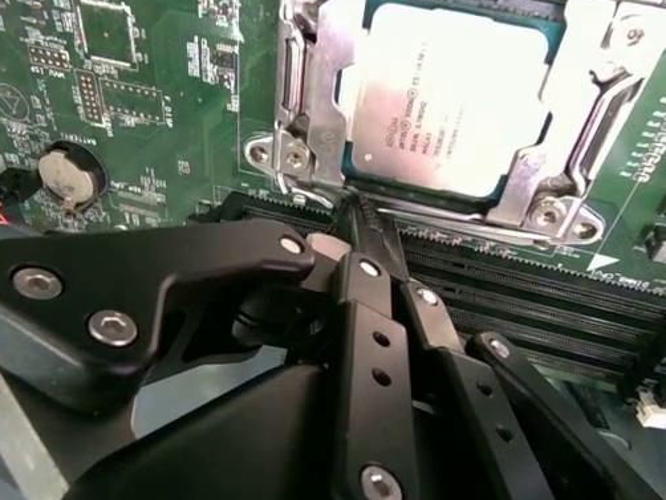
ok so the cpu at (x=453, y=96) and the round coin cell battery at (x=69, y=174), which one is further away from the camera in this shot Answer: The round coin cell battery, by depth.
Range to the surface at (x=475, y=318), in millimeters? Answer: Looks like 173 millimeters.
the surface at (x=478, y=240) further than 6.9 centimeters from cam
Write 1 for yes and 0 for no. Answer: 1
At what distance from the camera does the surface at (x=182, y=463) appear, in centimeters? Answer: Around 6.4 centimeters.
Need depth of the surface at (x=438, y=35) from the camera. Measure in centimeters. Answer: Roughly 11.7 centimeters.
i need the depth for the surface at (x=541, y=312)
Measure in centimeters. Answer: It's roughly 16.4 centimeters from the lens.
